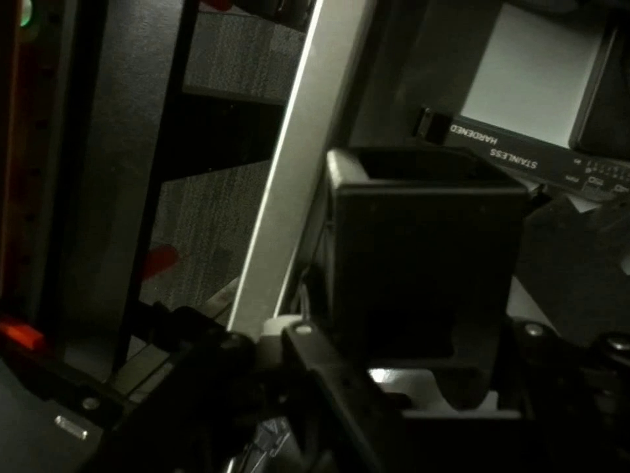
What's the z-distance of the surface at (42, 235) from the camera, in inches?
Around 10.2 in.
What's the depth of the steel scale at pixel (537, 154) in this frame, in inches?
The steel scale at pixel (537, 154) sits about 8.0 in away.
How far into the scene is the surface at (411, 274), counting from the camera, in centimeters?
Depth: 12.0 cm.
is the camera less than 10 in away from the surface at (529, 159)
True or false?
true
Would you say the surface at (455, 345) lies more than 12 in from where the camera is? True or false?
false
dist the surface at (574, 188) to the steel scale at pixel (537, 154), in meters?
Straight line: 0.020 m.
